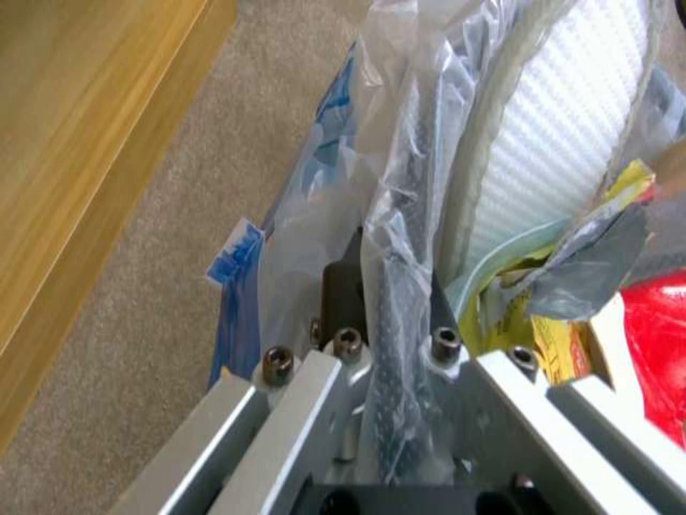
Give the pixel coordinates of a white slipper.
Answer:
(565, 121)

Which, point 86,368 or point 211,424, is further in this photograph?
point 86,368

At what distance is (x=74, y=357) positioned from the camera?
404mm

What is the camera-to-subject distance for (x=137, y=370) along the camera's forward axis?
16.47 inches

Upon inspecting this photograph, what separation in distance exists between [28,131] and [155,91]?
131 mm

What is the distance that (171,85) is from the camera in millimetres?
457

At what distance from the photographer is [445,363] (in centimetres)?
9.9

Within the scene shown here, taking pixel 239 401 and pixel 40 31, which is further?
pixel 40 31

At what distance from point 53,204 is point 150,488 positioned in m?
0.397

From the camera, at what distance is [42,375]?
38.5 centimetres

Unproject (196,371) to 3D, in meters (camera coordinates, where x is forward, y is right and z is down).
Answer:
(0.434, -0.181, 0.105)

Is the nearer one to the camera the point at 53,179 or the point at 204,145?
the point at 53,179

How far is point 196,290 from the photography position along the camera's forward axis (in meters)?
0.460

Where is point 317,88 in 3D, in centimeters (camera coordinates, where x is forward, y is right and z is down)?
(60.2, -4.2, -22.1)

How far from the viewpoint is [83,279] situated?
403mm

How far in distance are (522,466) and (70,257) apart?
1.436 feet

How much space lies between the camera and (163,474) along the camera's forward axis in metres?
0.069

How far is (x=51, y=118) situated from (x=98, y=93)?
0.169 ft
